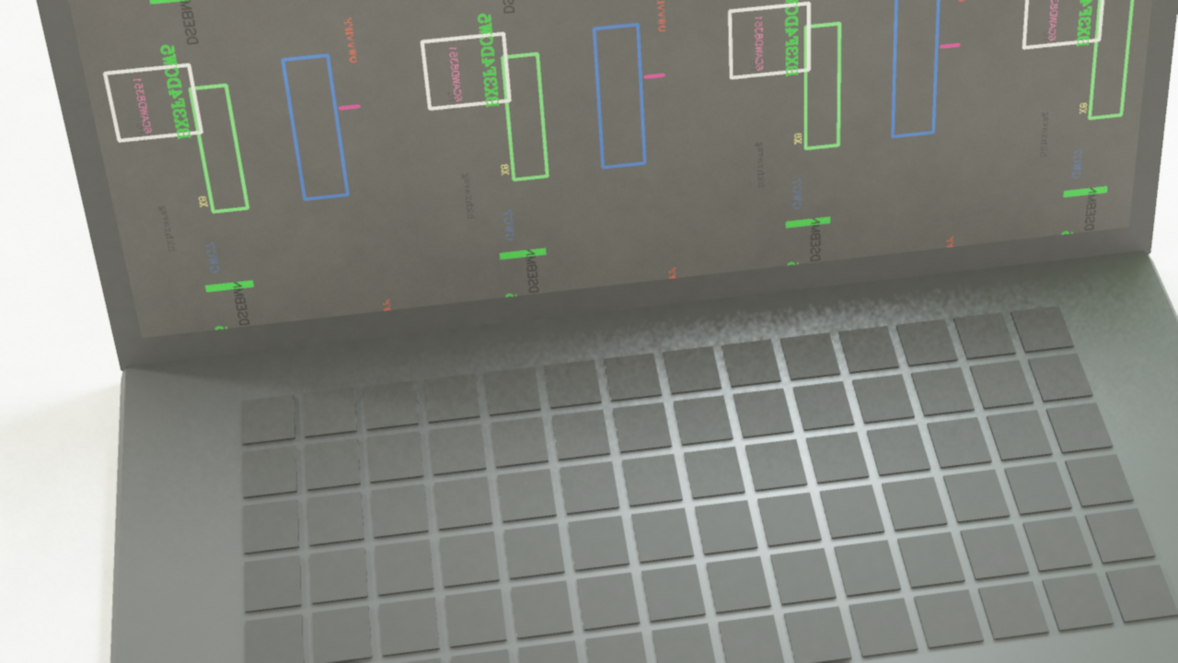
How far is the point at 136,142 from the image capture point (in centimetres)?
48.2

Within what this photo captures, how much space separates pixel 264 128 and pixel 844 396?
0.640 ft

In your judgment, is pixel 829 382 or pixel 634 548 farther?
pixel 829 382

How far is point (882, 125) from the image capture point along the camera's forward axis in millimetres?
510

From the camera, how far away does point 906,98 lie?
1.662 feet

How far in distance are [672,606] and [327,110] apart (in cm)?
17.8

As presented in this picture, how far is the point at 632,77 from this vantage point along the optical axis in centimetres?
49.2

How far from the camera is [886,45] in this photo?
1.632 feet

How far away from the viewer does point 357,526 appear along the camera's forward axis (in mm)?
481

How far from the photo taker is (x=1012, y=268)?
539 mm

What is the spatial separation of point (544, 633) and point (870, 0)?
0.211 meters

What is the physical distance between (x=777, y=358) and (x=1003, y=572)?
3.83 inches

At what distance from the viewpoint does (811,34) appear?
49.3 cm

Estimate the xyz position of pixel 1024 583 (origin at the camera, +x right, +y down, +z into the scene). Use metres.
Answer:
(0.125, 0.072, 0.469)

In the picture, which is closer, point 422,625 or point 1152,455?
point 422,625

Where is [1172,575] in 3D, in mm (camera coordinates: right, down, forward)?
(169, 71, 471)

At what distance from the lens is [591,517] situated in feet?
1.585

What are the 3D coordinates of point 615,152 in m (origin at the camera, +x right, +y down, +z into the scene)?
(0.008, -0.055, 0.503)

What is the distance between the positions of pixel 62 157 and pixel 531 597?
0.825 feet

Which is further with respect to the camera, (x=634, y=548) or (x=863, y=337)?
(x=863, y=337)

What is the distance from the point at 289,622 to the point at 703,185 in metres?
0.183
